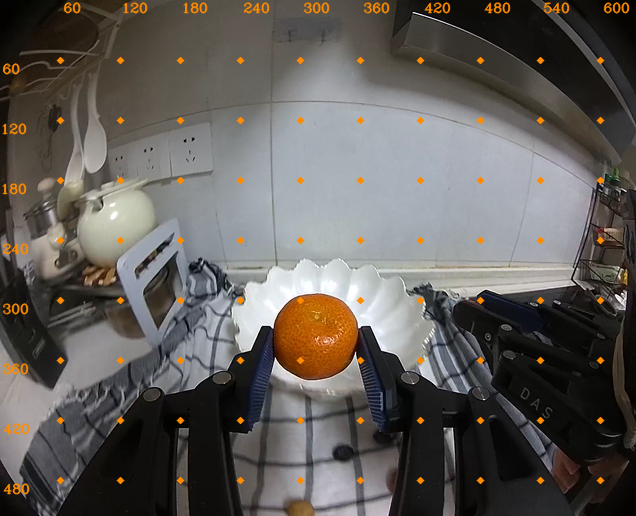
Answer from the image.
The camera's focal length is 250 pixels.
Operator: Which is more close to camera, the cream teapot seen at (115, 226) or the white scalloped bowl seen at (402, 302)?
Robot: The cream teapot
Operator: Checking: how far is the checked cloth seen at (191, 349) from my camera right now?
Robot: 12.8 inches
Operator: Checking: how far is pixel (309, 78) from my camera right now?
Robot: 12.3 inches
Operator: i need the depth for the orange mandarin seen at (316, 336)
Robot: 4.1 inches
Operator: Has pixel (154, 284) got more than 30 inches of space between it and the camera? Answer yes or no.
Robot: No
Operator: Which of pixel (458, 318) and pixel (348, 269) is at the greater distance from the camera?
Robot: Pixel (348, 269)
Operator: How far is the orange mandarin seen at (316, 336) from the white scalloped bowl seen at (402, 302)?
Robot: 12.6 inches
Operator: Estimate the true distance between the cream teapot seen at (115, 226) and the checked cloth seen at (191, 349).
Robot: 8.8 inches
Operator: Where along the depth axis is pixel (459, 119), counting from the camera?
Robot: 13.3 inches
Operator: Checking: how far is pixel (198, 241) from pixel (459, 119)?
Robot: 22.4 inches
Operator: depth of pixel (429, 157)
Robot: 15.0 inches
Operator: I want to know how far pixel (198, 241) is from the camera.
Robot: 17.8 inches
